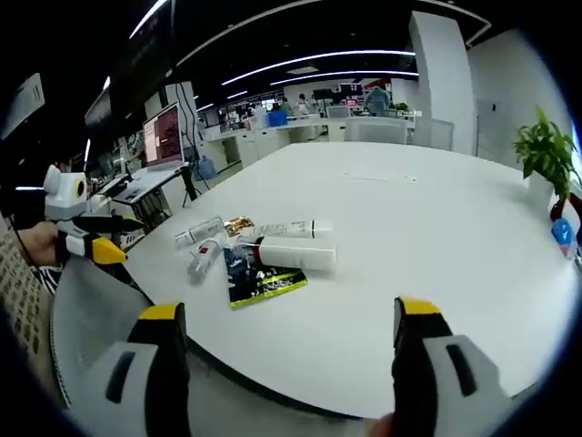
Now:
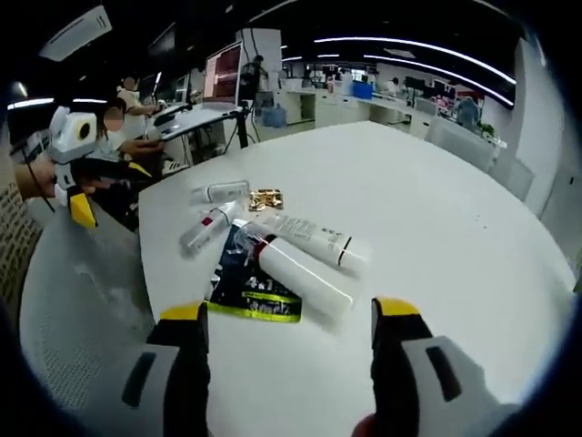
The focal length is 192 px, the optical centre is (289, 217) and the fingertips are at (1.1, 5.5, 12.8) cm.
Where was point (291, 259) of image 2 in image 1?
[282, 246]
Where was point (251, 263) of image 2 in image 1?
[252, 265]
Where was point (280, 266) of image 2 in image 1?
[278, 252]
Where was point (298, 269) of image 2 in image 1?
[291, 249]
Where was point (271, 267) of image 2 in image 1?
[271, 256]
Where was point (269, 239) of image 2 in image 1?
[259, 241]
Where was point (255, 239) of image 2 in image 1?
[250, 246]
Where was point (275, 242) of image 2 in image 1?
[265, 240]
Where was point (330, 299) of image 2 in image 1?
[321, 257]
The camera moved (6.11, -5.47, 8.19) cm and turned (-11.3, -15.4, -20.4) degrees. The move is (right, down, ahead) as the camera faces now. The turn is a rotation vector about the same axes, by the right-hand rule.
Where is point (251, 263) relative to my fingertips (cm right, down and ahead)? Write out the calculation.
Same point in image 1: (252, 265)
Lens distortion: small
Without the rotation = (252, 265) rotated by (11.3, 15.4, 20.4) degrees = (296, 220)
Parallax in x = 296 - 251 = 45 px
Pixels from centre = 296 - 289 = 7 px
Depth = (focal length * move right - pixels from centre * move ahead) / parallax = (192 * 6.11 - 7 * 8.19) / 45 = (1173.12 - 57.33) / 45 = 1115.79 / 45 = 24.8 cm
Right of the camera ~ -5.1 cm
Down from the camera ~ 6.1 cm
Offset = (right, down, depth) - fingertips = (-5.1, 6.1, 24.8) - (1.1, 5.5, 12.8) = (-6.2, 0.6, 12.0) cm
Would the fingertips close on that exact spot? no
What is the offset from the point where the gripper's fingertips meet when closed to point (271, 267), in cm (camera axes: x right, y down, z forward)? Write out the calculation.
Same point in image 1: (271, 256)
Lens distortion: small
Without the rotation = (271, 256) rotated by (11.3, 15.4, 20.4) degrees = (316, 219)
Parallax in y = 219 - 267 = -48 px
Pixels from centre = 219 - 217 = 2 px
Depth = (focal length * move down - pixels from centre * move ahead) / parallax = (192 * (-5.47) - 2 * 8.19) / (-48) = (-1050.24 - 16.38) / (-48) = -1066.62 / (-48) = 22.2 cm
Right of the camera = (x - centre x) * depth / focal length = (271 - 289) * 22.2 / 192 = -2.1 cm
Down from the camera = (y - centre y) * depth / focal length = (267 - 217) * 22.2 / 192 = 5.8 cm
Offset = (right, down, depth) - fingertips = (-2.1, 5.8, 22.2) - (1.1, 5.5, 12.8) = (-3.2, 0.3, 9.4) cm
Would the fingertips close on that exact spot? no
